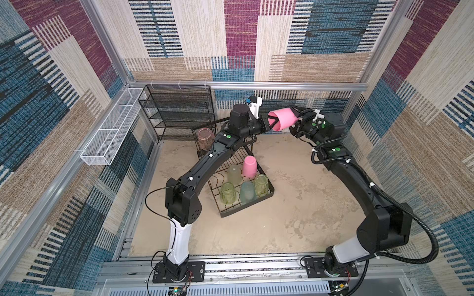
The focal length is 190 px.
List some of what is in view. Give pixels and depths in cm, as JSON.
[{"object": "green cup", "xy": [228, 193], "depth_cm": 88.6}, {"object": "pale green translucent cup", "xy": [234, 171], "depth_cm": 92.7}, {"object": "teal translucent cup", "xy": [247, 190], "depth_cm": 85.5}, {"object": "bright green translucent cup", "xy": [261, 183], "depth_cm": 89.3}, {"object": "pink cup left edge", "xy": [250, 162], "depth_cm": 94.5}, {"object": "black mesh shelf unit", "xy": [170, 110], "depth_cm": 111.4}]
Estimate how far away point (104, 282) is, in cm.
72.9
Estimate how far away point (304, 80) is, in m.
0.983
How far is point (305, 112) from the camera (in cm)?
68.2
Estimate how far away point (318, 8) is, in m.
0.734
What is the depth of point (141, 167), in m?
1.091
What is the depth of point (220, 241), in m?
0.828
